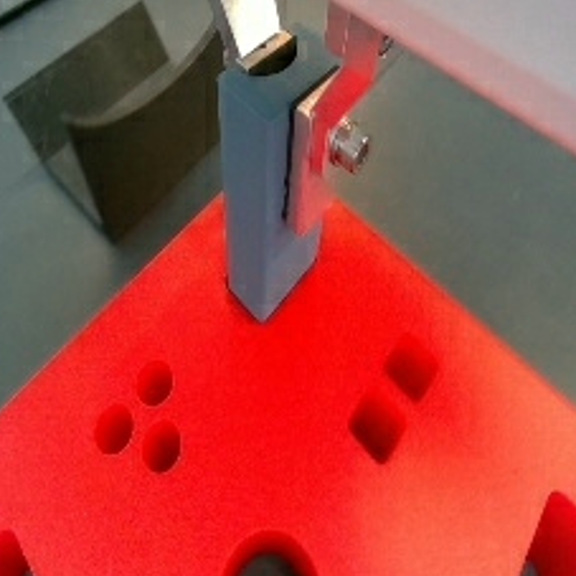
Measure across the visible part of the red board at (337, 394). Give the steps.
Actual size ≈ 21.8 cm
Endpoints: (19, 394), (556, 394)
Size in pixels = 556 - 19 = 537 px
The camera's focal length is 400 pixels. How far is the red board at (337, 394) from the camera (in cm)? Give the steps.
Distance from the camera = focal length · actual size / size in pixels = 400 · 21.8 / 537 = 16.2 cm
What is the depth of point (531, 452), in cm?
15.0
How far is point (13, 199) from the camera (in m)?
0.271
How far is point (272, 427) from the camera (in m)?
0.154
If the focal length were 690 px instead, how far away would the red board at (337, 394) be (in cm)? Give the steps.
Distance from the camera = focal length · actual size / size in pixels = 690 · 21.8 / 537 = 28.0 cm
